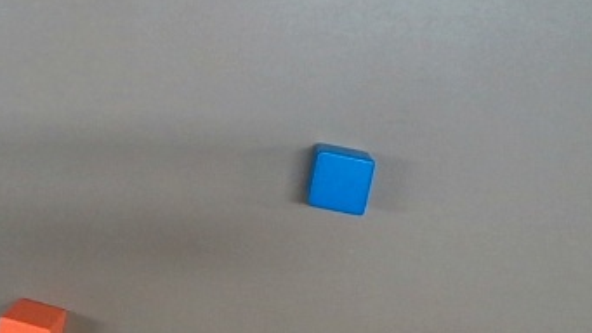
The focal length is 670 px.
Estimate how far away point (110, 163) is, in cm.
63.6
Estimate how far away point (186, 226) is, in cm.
64.0
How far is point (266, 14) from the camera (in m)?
0.609
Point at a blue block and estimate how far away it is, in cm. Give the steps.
Location: (341, 170)
Edges: (334, 210), (346, 149)
Size in the image = sqrt((346 - 334)^2 + (210 - 149)^2) = 62 px
Physical size ≈ 5.4 cm
Distance from the camera = focal length * physical size / size in the image = 670 * 5.4 / 62 = 58.4 cm
